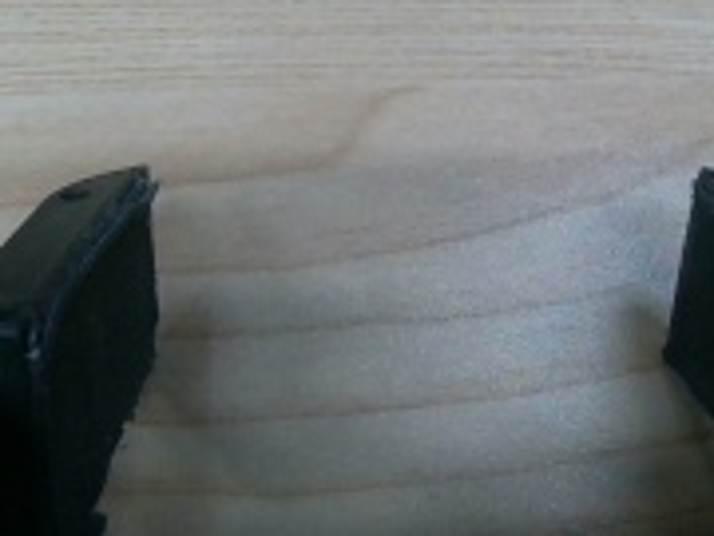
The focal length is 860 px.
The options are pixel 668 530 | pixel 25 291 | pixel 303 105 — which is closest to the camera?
pixel 25 291

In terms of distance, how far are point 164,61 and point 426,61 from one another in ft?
0.129

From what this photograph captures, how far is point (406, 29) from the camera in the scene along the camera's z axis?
0.130 metres

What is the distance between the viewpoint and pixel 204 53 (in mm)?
128

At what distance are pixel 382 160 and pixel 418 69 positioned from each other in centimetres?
1.7

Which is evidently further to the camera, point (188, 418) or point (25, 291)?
point (188, 418)

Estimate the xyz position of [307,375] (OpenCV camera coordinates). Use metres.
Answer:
(-0.006, 0.013, 0.106)

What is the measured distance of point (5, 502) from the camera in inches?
2.78

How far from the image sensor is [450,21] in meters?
0.130

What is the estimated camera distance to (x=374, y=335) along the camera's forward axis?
4.27 inches

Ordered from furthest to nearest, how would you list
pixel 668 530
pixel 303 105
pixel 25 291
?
pixel 303 105 → pixel 668 530 → pixel 25 291

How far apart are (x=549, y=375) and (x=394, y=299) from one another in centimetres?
2.1

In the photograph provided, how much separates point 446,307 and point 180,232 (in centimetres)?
3.6

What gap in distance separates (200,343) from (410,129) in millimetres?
42

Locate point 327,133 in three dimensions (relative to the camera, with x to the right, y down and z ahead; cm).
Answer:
(-0.4, -1.9, 12.1)

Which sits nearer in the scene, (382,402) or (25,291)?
(25,291)

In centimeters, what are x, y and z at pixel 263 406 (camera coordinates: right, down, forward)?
(-1.1, 1.6, 10.4)

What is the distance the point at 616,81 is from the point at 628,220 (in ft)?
0.076

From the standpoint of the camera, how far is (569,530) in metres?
0.098

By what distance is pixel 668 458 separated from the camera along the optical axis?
0.334 feet

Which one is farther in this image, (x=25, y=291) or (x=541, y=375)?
(x=541, y=375)

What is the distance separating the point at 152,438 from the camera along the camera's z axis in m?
0.103

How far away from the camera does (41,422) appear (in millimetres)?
68
